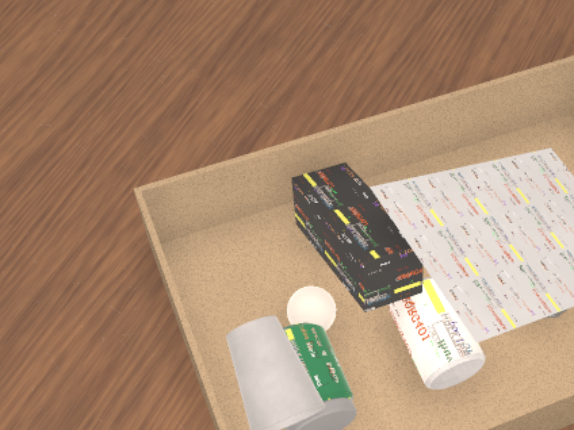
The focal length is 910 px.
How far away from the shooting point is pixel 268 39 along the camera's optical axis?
4.316ft

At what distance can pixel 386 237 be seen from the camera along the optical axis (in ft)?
3.204

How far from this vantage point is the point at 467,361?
3.171ft

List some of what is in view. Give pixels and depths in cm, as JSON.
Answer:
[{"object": "can", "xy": [436, 338], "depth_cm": 97.6}, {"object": "cup", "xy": [271, 377], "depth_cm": 87.2}, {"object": "ball", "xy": [312, 307], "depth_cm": 101.8}]

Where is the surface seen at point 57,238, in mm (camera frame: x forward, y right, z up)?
(1141, -281, -30)

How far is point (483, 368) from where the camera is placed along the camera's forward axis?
3.386 feet

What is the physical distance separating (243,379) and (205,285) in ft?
0.758

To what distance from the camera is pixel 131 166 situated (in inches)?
47.18

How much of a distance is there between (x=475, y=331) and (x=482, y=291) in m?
0.057

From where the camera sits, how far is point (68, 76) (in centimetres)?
128.3

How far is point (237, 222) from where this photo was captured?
3.761 feet

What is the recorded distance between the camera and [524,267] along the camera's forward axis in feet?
3.215

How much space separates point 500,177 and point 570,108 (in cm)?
22.8

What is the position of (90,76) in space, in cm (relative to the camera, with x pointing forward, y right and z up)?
(128.2, -26.9, 19.0)

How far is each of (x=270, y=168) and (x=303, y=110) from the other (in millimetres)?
188
